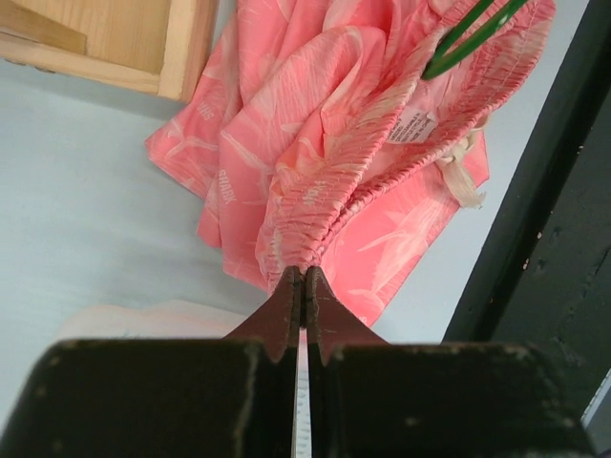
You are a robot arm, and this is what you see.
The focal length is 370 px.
(1) What's the z-distance of pixel [439, 394] from the camera? In cm, please. Roughly is fine. Leave out the unit.
Solution: 3
(2) Which is at less depth: pixel [69, 39] or pixel [433, 106]?
Solution: pixel [433, 106]
(3) Does pixel [460, 170] or pixel [63, 138] sit farther from the camera?
Solution: pixel [63, 138]
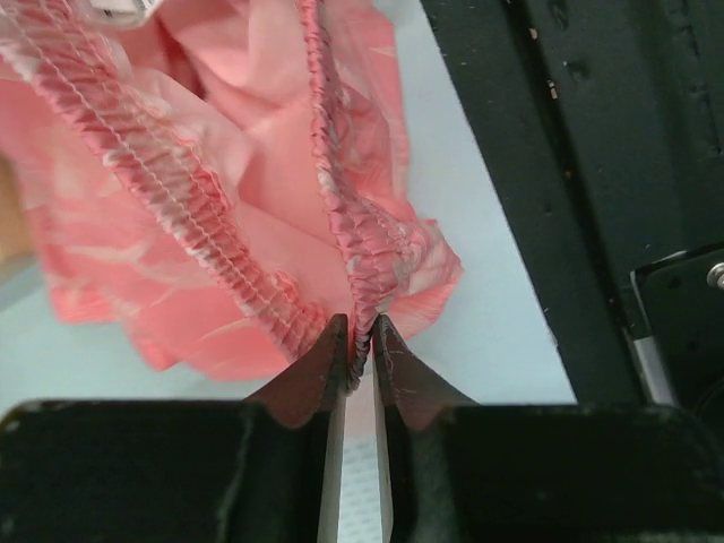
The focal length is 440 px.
(4) What's the z-distance of pixel [682, 120] from the camera? In cm, please. Roughly is fine. Leave out the unit.
Solution: 21
(5) Which is at less depth: pixel [389, 140] or pixel [177, 394]?
Solution: pixel [389, 140]
(6) Does pixel [698, 190] or pixel [19, 256] sit farther from the camera?
Solution: pixel [19, 256]
